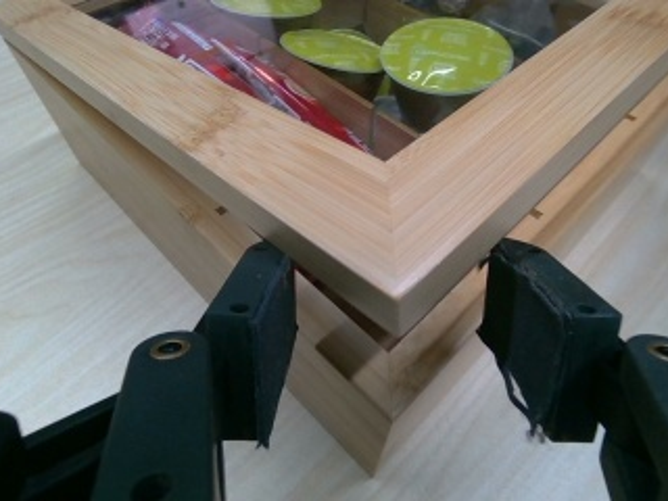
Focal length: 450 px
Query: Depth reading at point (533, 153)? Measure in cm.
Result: 9 cm
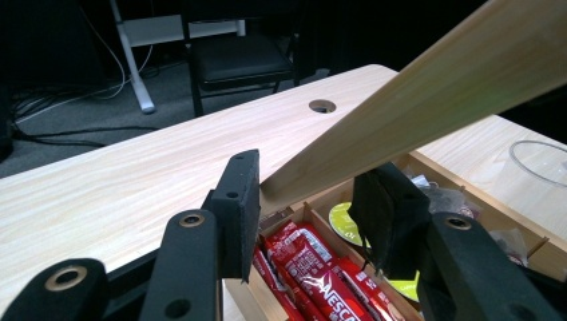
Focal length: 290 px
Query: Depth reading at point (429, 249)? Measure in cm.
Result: 7 cm
